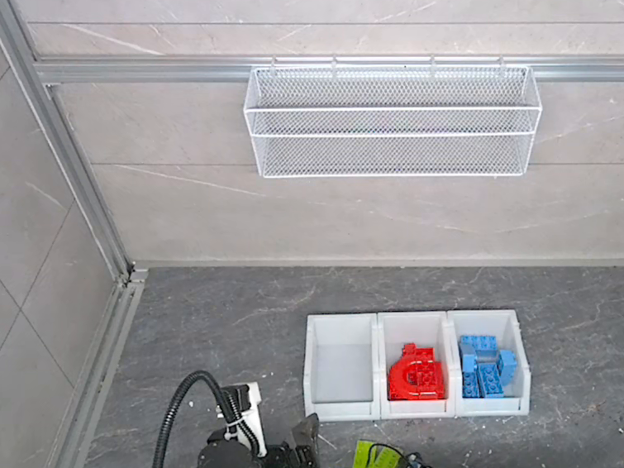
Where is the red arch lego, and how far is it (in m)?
(416, 374), 1.015 m
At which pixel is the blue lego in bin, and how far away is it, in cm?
(472, 384), 102.1 cm
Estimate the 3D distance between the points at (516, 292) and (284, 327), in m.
0.459
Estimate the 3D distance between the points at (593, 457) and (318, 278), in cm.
61.1
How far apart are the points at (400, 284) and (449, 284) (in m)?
0.098
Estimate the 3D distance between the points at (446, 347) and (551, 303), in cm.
28.9
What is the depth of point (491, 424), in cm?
100.0
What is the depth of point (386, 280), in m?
1.210
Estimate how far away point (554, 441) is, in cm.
98.5
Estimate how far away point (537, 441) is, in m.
0.983
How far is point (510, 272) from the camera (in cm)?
122.0
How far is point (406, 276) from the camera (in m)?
1.220
